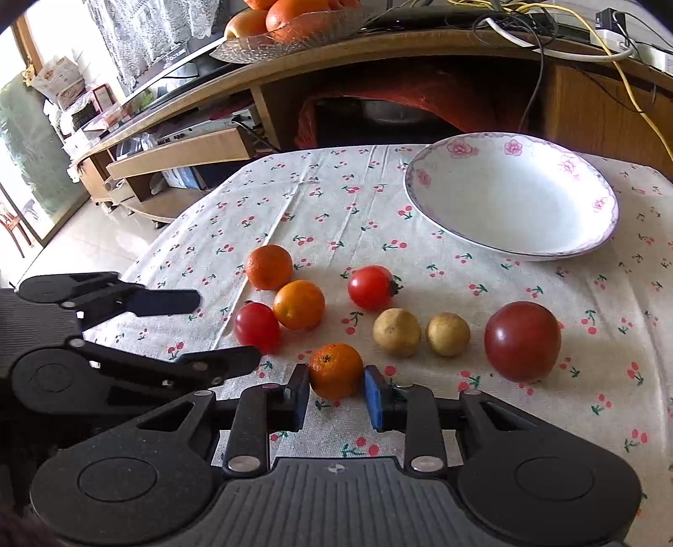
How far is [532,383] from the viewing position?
0.468 feet

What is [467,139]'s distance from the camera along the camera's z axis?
0.872 ft

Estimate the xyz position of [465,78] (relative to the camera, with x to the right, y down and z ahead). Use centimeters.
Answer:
(18.9, -32.2, 35.1)

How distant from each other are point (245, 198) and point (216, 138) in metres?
0.18

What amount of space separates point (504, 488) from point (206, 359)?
145 millimetres

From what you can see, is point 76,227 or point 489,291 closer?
point 489,291

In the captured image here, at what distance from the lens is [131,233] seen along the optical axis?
124.9 cm

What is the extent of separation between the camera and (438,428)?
7.1 cm

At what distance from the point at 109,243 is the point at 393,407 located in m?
1.75

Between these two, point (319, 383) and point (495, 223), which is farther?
point (495, 223)

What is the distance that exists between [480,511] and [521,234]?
0.21 m

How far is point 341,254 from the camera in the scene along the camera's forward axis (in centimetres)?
24.5

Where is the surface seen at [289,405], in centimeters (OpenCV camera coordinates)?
(-1.6, 3.6, 9.8)

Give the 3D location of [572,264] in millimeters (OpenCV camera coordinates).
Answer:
(171, -24, 180)

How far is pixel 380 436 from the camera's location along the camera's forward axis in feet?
0.49

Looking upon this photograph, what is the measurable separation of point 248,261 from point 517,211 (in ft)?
0.72

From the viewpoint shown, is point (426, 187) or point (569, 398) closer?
point (569, 398)

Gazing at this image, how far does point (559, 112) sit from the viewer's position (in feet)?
0.78

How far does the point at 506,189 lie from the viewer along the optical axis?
0.24 m

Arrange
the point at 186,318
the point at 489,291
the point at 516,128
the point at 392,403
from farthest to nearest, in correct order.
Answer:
1. the point at 516,128
2. the point at 186,318
3. the point at 489,291
4. the point at 392,403

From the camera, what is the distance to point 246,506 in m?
0.04

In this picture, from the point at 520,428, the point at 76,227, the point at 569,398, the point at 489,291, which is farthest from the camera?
the point at 76,227

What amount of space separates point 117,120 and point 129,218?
56.1 centimetres
